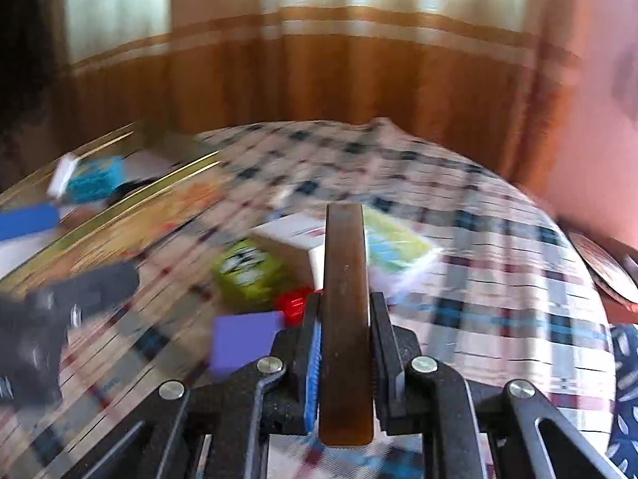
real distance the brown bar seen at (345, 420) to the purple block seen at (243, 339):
93 mm.
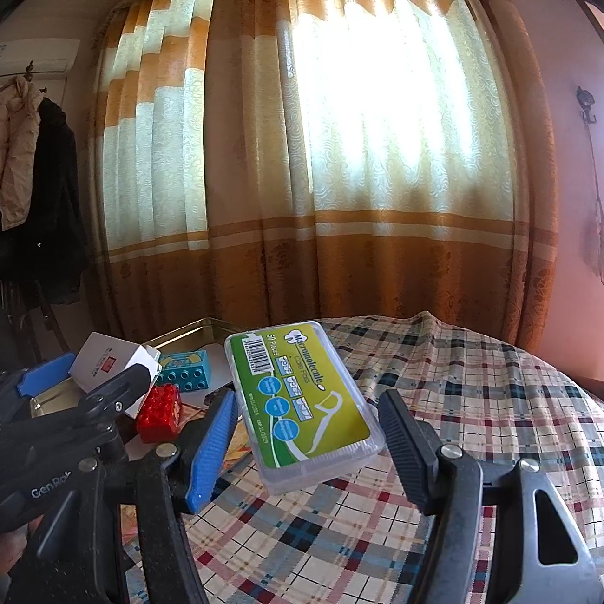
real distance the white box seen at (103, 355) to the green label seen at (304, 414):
143 mm.
